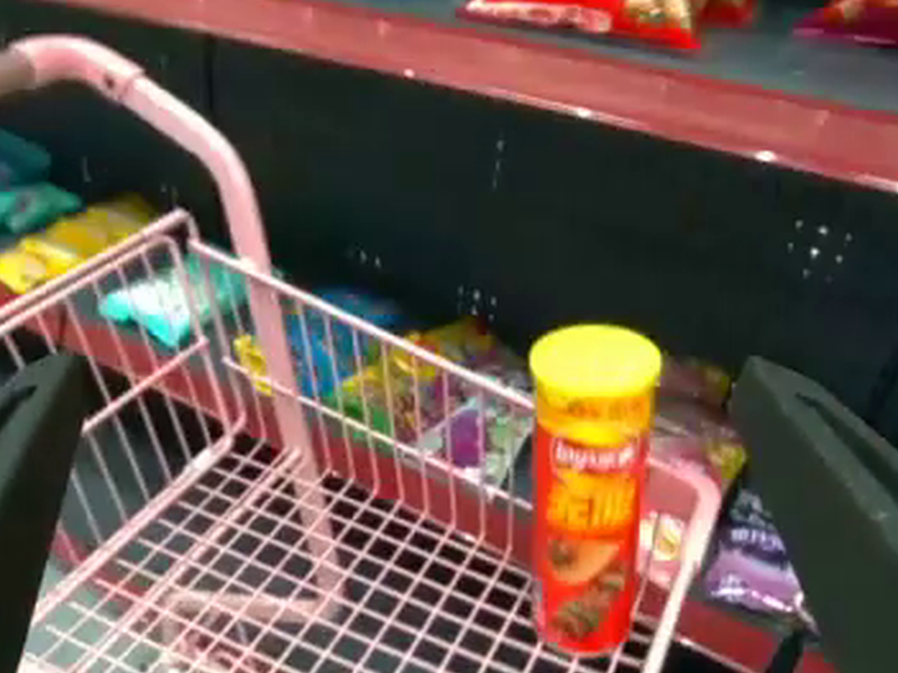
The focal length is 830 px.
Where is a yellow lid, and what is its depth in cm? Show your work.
Position in the image: (594, 359)
Opposite edges: (530, 362), (661, 362)
Size in the image = 661 - 530 = 131 px
Actual size ≈ 6.8 cm
Distance from the camera = focal length × actual size / size in the image = 830 × 6.8 / 131 = 43.1 cm
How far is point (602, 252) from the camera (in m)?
0.893
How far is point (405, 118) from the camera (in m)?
0.933
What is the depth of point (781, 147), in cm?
49.7
